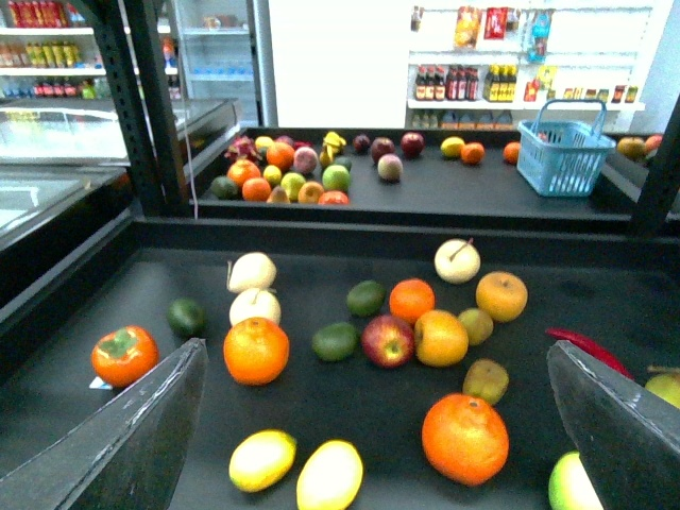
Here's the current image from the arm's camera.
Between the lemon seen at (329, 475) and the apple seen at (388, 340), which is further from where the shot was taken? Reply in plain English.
Farther: the apple
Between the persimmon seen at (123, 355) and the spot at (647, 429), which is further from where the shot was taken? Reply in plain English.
Farther: the persimmon seen at (123, 355)
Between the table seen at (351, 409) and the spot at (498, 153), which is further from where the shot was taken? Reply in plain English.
Farther: the spot at (498, 153)
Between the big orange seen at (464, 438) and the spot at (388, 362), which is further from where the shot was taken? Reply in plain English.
Farther: the spot at (388, 362)
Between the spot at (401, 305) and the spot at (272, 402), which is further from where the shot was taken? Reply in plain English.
Farther: the spot at (401, 305)
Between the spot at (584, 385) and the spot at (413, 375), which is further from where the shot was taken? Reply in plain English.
Farther: the spot at (413, 375)
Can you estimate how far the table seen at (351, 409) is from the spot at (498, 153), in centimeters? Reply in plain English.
Close to 127.4 centimeters.
